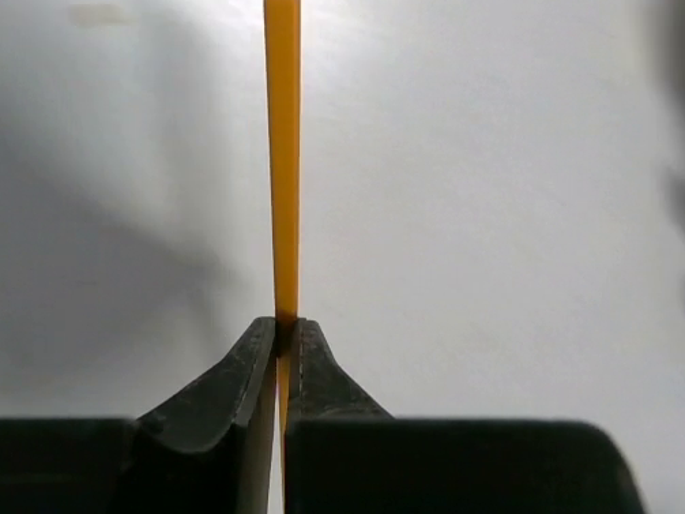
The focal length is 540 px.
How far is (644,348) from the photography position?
0.327 metres

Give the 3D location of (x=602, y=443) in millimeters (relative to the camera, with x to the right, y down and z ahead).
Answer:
(16, 12, 34)

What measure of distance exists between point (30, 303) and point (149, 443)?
0.153 metres

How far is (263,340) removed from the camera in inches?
4.78

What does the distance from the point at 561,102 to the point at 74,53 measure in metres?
0.181

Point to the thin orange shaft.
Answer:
(283, 143)

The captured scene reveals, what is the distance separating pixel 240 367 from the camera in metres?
0.102

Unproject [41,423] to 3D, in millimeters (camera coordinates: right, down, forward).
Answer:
(-19, 11, 33)

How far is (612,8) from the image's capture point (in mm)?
215

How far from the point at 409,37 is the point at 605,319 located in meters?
0.198

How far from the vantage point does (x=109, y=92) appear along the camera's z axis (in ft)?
0.497

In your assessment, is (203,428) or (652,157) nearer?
(203,428)

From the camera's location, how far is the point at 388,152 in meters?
0.199

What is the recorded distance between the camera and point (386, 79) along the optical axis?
0.187 metres

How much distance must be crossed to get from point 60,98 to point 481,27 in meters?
0.142

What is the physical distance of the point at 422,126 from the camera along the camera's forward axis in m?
0.200

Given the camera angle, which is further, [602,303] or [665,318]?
[665,318]

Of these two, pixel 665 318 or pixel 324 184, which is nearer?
pixel 324 184
